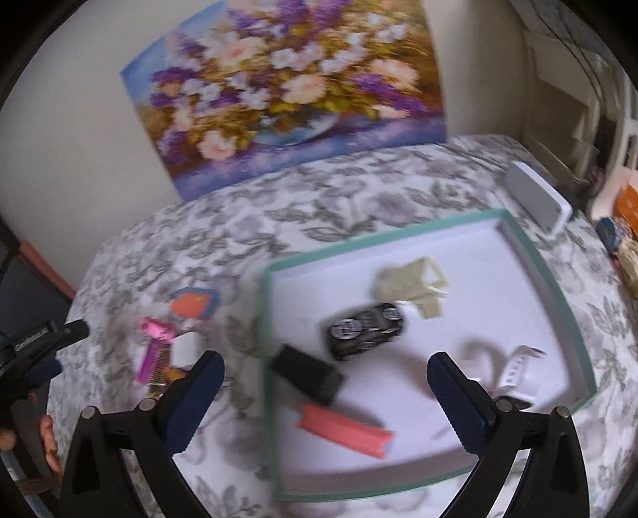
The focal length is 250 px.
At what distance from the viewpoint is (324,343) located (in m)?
0.226

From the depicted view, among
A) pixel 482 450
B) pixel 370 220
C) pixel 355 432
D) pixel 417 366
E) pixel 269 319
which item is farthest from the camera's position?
pixel 370 220

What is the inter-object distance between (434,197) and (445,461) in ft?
1.007

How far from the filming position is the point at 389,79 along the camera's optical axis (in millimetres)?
297

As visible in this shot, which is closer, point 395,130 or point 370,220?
point 370,220

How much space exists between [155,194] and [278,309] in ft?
1.799

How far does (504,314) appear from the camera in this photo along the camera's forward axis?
0.189 meters

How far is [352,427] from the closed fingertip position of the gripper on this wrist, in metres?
0.066

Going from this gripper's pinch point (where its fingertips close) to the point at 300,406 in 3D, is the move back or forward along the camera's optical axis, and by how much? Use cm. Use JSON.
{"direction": "forward", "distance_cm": 6.8}

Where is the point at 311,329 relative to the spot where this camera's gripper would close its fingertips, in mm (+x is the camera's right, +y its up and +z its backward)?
(-13, -11, -108)

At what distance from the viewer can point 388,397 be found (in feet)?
0.600

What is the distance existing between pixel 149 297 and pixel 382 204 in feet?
1.286

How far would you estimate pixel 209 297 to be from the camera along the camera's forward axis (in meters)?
0.275

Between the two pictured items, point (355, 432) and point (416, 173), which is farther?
point (416, 173)

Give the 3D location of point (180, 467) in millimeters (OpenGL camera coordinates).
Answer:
(-159, -207, -178)

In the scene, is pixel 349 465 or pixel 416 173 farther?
pixel 416 173

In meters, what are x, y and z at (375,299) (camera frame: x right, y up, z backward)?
(0.051, -0.018, -0.237)

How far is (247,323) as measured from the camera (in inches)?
10.37

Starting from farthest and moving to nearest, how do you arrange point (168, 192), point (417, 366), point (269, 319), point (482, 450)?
point (168, 192)
point (269, 319)
point (417, 366)
point (482, 450)

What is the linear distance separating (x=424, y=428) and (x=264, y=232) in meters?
0.309

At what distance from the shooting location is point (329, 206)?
334mm

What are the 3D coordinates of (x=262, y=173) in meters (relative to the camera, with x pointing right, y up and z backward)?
(-0.122, 0.215, -0.448)

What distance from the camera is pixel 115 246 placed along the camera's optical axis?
53.6 centimetres

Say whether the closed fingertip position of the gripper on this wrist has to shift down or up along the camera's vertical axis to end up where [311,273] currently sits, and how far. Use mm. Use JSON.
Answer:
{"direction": "up", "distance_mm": 44}

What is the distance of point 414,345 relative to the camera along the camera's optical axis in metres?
0.201

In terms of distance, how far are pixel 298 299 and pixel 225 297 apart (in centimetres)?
10.4

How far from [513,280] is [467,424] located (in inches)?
8.27
